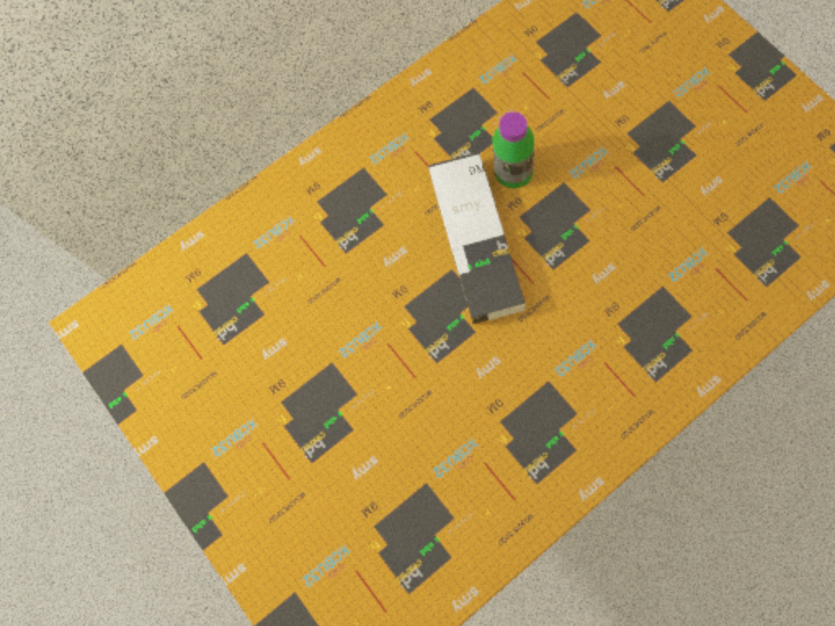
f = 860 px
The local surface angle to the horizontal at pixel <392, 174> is 0 deg.
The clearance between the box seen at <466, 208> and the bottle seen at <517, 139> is 1.3 cm.
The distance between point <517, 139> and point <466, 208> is 10.7 cm.
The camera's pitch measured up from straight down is 18 deg.
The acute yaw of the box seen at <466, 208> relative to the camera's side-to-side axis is 76 deg.
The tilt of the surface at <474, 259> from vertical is 90 deg.
